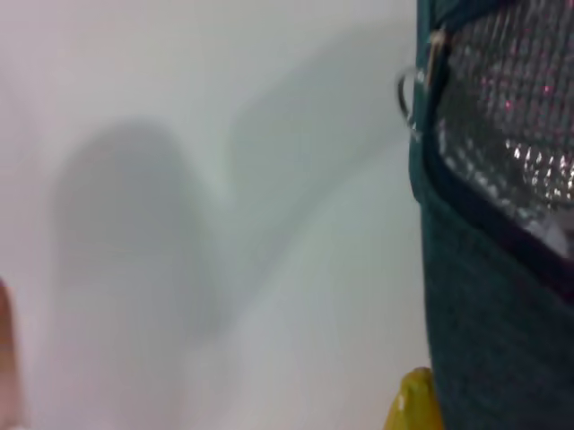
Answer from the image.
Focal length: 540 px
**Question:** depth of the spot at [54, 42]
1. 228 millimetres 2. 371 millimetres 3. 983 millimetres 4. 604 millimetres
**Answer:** 2

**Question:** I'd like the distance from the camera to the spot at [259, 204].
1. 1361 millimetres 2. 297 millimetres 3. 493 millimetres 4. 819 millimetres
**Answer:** 2

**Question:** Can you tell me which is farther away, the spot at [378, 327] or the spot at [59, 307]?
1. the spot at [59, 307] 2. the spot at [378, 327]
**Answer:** 1

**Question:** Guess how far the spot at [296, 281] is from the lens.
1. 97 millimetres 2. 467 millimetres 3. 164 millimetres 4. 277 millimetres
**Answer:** 4

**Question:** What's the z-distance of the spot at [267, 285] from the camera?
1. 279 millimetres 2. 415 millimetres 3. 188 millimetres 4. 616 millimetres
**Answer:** 1

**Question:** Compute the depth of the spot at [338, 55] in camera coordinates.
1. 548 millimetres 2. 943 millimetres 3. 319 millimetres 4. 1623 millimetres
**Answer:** 3

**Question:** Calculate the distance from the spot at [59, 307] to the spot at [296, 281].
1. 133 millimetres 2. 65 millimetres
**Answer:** 1

